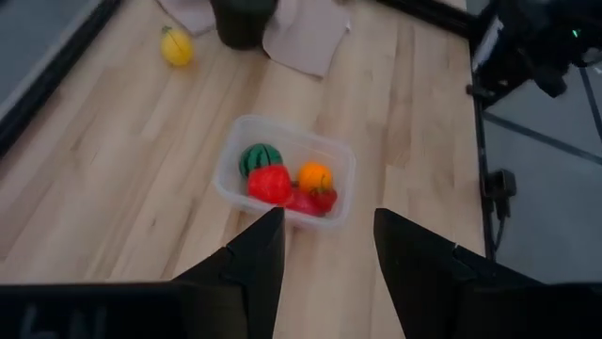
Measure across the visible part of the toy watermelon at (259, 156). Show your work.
Physical size ~ 5.6 cm
Edge pixels: (239, 165), (276, 150)
Size in the image = sqrt((276 - 239)**2 + (165 - 150)**2) = 40 px
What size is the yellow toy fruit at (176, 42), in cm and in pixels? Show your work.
Physical size ~ 5.4 cm
Edge pixels: (176, 30), (176, 65)
Size in the image = 65 - 30 = 35 px
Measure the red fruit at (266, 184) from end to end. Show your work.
Physical size ~ 5.4 cm
Edge pixels: (247, 184), (291, 184)
Size in the image = 291 - 247 = 44 px
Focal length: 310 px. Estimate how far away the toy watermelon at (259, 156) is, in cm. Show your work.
Depth = focal length * physical size / size in the image = 310 * 5.6 / 40 = 43.4 cm
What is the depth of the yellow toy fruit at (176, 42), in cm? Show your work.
Depth = focal length * physical size / size in the image = 310 * 5.4 / 35 = 47.8 cm
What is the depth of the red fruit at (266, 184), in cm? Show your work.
Depth = focal length * physical size / size in the image = 310 * 5.4 / 44 = 38.0 cm
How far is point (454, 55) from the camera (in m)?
0.73
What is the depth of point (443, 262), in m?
0.07
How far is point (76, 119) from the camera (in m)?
0.43
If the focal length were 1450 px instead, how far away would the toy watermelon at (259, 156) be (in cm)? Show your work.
Depth = focal length * physical size / size in the image = 1450 * 5.6 / 40 = 203.0 cm
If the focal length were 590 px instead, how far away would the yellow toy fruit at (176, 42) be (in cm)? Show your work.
Depth = focal length * physical size / size in the image = 590 * 5.4 / 35 = 91.0 cm
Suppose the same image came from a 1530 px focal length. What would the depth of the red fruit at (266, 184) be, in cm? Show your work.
Depth = focal length * physical size / size in the image = 1530 * 5.4 / 44 = 187.8 cm
